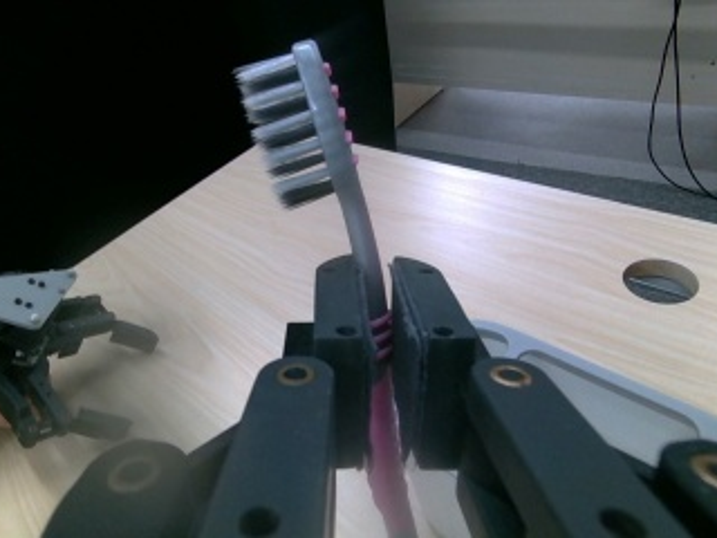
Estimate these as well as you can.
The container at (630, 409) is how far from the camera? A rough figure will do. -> 21 centimeters
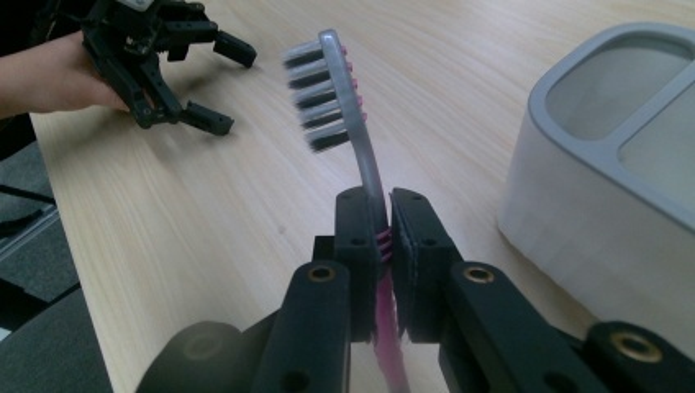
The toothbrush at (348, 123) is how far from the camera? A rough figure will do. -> 9 centimeters
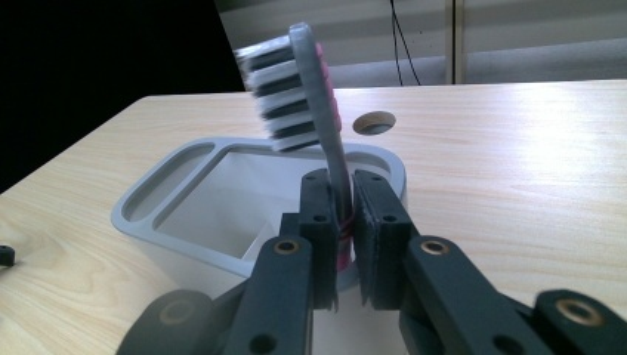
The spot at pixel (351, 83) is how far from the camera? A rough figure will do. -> 159 centimeters
